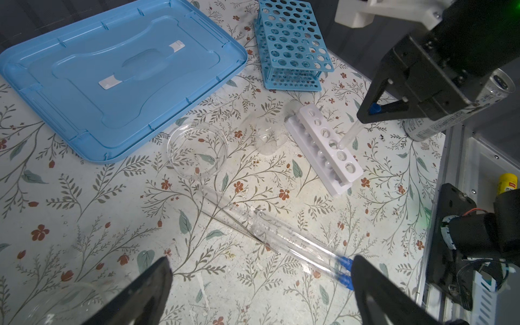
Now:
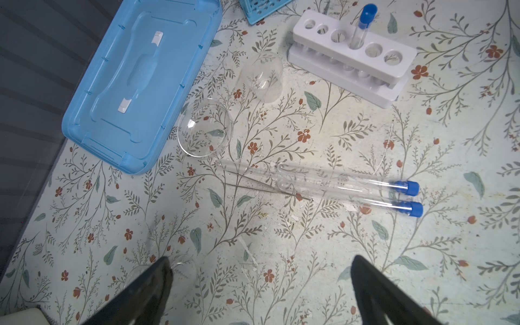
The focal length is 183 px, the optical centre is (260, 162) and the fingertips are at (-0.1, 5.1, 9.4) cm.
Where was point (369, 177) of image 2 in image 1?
[324, 246]
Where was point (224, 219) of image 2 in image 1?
[186, 249]
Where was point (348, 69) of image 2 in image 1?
[321, 157]
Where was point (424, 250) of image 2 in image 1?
[350, 319]
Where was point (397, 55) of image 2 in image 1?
[353, 167]
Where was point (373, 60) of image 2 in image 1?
[339, 161]
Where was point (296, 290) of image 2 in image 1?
out of view
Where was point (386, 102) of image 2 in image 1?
[335, 193]
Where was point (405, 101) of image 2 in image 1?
[354, 198]
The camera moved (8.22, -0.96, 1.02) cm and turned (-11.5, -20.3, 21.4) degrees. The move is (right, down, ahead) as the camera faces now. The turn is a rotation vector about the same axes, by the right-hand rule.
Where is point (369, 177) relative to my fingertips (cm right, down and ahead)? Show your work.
Same point in image 1: (324, 246)
Lens distortion: small
Without the rotation = (324, 246) rotated by (11.5, 20.3, -21.4) degrees = (429, 173)
Disparity in x = 429 - 369 = 60 px
Pixels from centre = 429 - 260 = 169 px
Depth = (focal length · move right - pixels from centre · move ahead) / disparity = (183 · 8.22 - 169 · 1.02) / 60 = (1504.26 - 172.38) / 60 = 1331.88 / 60 = 22.2 cm
Right of the camera = (x - centre x) · depth / focal length = (369 - 260) · 22.2 / 183 = 13.2 cm
Down from the camera = (y - centre y) · depth / focal length = (177 - 162) · 22.2 / 183 = 1.8 cm
Offset = (right, down, depth) - fingertips = (13.2, 1.8, 22.2) - (-0.1, 5.1, 9.4) = (13.3, -3.3, 12.8) cm
Between the fingers? no
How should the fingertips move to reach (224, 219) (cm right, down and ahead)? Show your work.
Same point in image 1: (186, 249)
Lens distortion: small
Without the rotation = (186, 249) rotated by (11.5, 20.3, -21.4) degrees = (282, 212)
Disparity in x = 282 - 224 = 58 px
Pixels from centre = 282 - 260 = 22 px
Depth = (focal length · move right - pixels from centre · move ahead) / disparity = (183 · 8.22 - 22 · 1.02) / 58 = (1504.26 - 22.44) / 58 = 1481.82 / 58 = 25.5 cm
Right of the camera ≈ -5.1 cm
Down from the camera ≈ 7.5 cm
Offset = (right, down, depth) - fingertips = (-5.1, 7.5, 25.5) - (-0.1, 5.1, 9.4) = (-5.0, 2.4, 16.1) cm
Between the fingers? no
